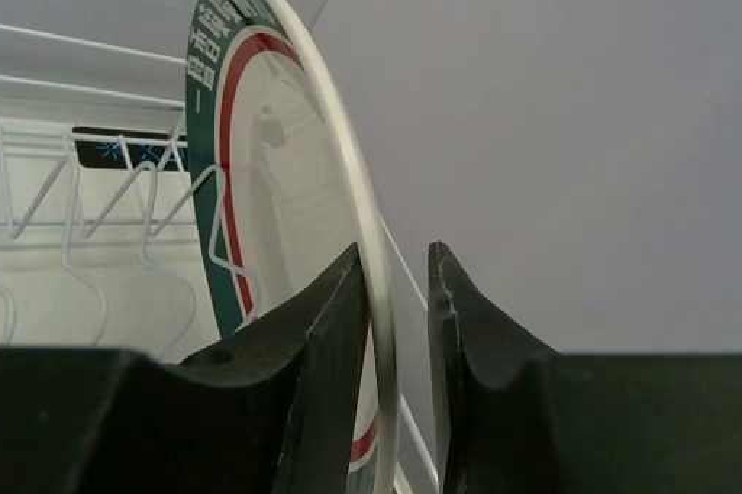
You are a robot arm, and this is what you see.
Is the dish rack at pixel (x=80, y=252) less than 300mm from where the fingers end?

yep

